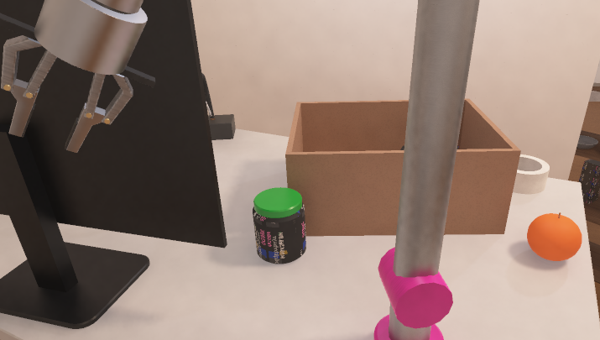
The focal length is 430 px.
depth of the monitor at pixel [112, 166] (inches) ... 23
est. distance the monitor at pixel [112, 166] to the jar at pixel [279, 225] (inches) ... 10
point [393, 125] distance to camera (inches) ... 40
the jar at pixel [279, 225] depth from viewpoint (inches) ... 28
point [445, 148] z-depth (inches) ... 16
farther object (point [33, 13] | point [364, 98]) ... point [364, 98]
